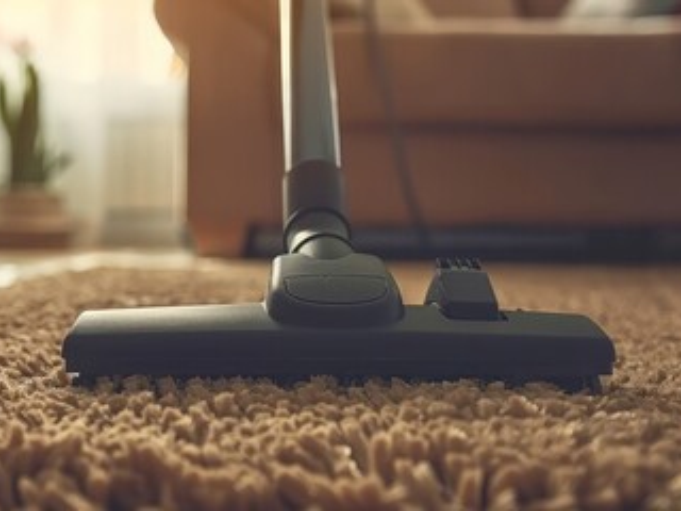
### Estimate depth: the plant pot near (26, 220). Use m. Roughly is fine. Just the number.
3.64

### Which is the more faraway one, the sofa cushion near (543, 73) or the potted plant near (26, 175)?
potted plant

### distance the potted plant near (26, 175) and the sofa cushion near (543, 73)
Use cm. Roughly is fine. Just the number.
141

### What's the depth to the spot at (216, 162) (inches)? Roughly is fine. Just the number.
108

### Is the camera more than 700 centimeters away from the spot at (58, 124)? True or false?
False.

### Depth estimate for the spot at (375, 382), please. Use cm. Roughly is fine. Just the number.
146

